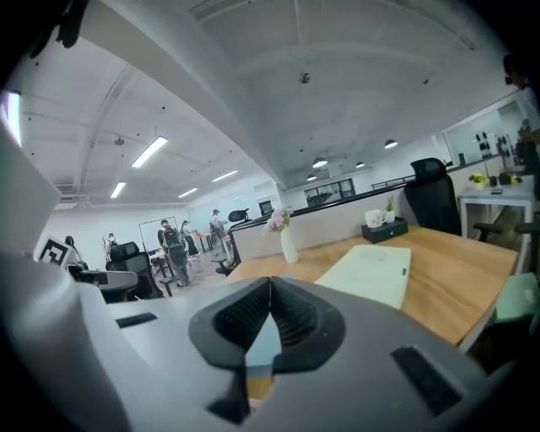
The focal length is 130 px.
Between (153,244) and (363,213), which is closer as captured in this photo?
(363,213)

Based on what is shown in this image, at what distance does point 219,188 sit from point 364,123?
250.78 inches

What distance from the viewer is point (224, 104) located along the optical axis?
1020mm

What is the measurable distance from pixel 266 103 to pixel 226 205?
4121 millimetres

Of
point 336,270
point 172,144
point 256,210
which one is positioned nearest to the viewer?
point 336,270

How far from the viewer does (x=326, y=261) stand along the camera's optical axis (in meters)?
0.567

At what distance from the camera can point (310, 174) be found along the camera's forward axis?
5.773 meters

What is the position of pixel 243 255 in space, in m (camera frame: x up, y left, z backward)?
(-0.328, 0.204, -0.950)

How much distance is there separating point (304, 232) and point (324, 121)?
406.9 cm

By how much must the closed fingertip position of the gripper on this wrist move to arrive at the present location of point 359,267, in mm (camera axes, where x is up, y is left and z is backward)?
(-123, -300, -238)

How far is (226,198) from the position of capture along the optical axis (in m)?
5.459

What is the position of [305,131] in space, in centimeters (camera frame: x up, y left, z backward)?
(265.0, -117.2, -361.5)

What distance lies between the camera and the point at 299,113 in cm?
285.4

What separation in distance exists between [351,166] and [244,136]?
19.668ft

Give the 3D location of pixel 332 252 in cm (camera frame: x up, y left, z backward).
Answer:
(-21.9, -34.8, -64.1)

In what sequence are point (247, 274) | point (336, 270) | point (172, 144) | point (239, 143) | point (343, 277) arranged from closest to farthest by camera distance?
point (343, 277), point (336, 270), point (247, 274), point (239, 143), point (172, 144)

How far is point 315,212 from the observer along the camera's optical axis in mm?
813

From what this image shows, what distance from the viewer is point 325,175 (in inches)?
223.25

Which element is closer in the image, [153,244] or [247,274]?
[247,274]

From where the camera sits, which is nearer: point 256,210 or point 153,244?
point 153,244

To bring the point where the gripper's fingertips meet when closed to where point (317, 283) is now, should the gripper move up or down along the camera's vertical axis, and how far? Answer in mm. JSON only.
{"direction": "down", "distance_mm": 159}

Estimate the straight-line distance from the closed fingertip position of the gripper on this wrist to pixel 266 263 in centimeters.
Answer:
70.5

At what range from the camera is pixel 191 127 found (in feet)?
8.276

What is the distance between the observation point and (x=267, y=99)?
2.269 metres

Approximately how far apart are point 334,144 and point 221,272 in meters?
5.738

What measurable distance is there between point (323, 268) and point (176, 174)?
18.080ft

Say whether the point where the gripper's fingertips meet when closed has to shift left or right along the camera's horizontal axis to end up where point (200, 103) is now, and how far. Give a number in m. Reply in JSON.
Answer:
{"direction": "left", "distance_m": 0.614}
